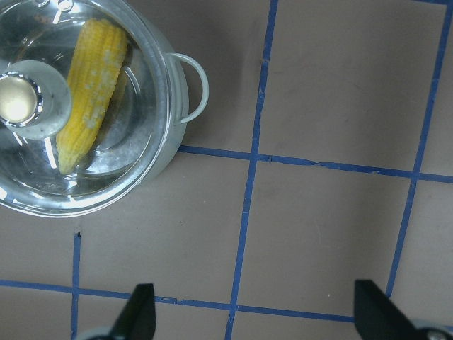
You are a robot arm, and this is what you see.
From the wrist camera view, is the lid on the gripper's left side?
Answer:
Yes.
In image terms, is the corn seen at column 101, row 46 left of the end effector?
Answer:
Yes.
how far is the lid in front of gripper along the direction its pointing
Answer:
About 9.4 inches.
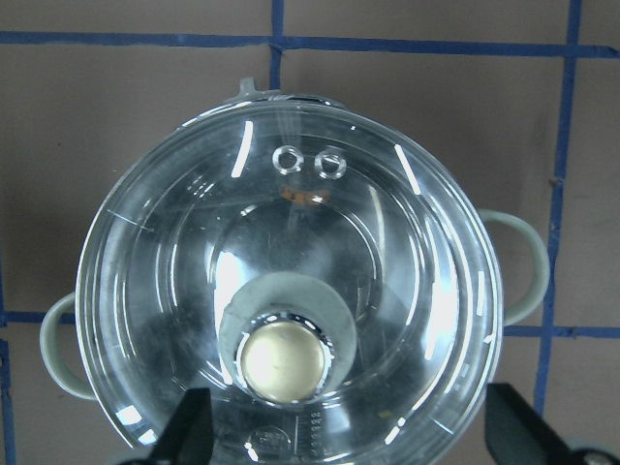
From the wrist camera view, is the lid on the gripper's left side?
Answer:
Yes.
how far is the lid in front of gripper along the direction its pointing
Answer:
About 7.2 inches.
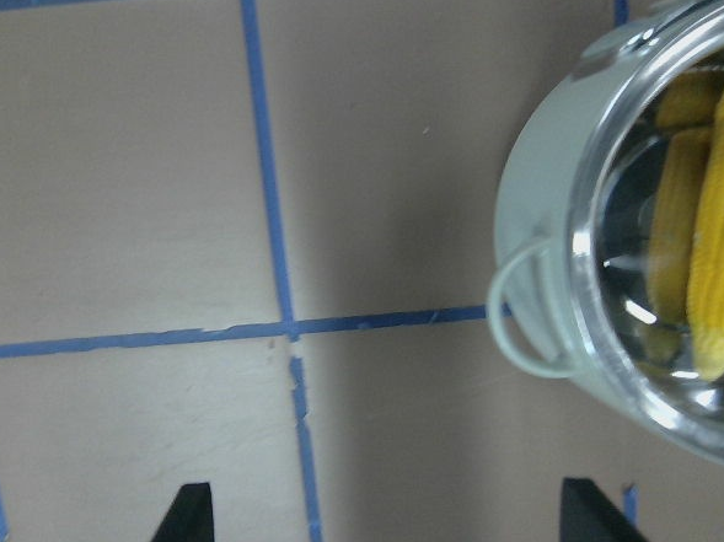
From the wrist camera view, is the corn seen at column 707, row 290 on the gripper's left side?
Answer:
No.
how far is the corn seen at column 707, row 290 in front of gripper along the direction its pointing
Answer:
About 6.8 inches.
